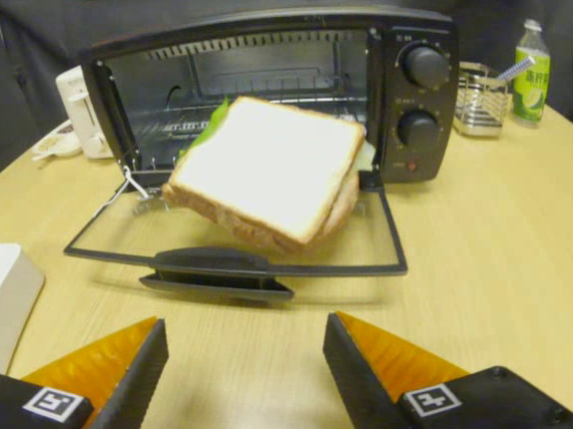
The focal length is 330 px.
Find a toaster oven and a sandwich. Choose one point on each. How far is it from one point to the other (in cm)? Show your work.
Toaster oven: at (184, 68), depth ≈ 42.5 cm
Sandwich: at (264, 175), depth ≈ 19.0 cm
Gap across the image ≈ 22.5 cm
Depth gap = 42.5 - 19.0 = 23.5 cm
Total distance = sqrt(gap across the image^2 + depth gap^2) = sqrt(22.5^2 + 23.5^2) = 32.5 cm
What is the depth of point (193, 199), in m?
0.20
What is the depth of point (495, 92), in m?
0.31
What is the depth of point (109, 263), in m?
0.27
